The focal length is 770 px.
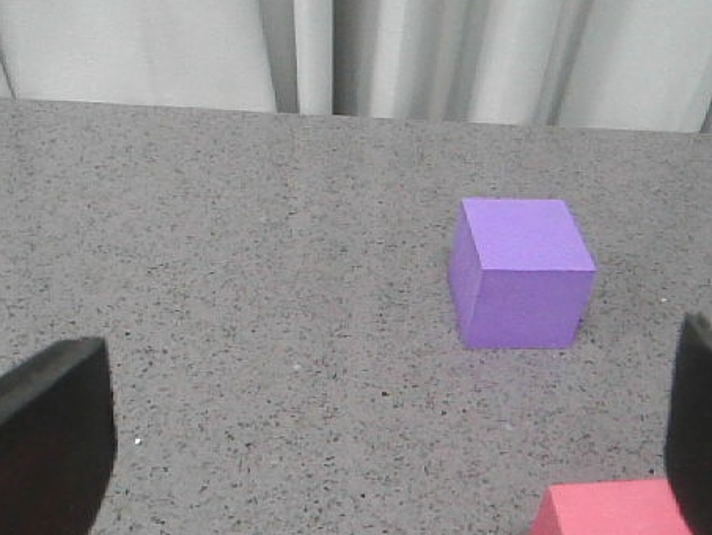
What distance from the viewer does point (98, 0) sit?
1.781 feet

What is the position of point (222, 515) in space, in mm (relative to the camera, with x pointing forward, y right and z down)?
(349, -58, 107)

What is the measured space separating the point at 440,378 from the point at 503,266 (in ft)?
0.227

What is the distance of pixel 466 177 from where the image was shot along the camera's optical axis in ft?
1.810

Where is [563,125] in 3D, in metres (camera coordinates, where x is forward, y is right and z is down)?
(0.661, 0.182, -0.124)

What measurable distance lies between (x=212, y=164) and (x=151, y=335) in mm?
161

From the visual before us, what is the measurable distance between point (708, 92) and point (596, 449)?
1.162 ft

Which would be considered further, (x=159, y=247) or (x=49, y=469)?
(x=159, y=247)

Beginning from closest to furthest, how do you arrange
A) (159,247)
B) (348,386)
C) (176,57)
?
(348,386) < (159,247) < (176,57)

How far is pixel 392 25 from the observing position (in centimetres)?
57.2

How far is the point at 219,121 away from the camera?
580 millimetres

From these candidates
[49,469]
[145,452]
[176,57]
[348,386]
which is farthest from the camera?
[176,57]

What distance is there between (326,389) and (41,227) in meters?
0.210

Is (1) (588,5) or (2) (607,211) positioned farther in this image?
(1) (588,5)

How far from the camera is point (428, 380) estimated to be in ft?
1.345

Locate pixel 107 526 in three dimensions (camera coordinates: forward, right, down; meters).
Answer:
(0.343, -0.104, 0.108)

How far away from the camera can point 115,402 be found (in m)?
0.389

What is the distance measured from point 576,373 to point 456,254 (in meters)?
0.093

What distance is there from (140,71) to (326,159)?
15.7 cm

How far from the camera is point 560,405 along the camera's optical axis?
0.402 metres

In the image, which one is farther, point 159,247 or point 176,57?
point 176,57

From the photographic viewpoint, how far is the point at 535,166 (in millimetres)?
568

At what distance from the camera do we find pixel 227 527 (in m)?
0.345
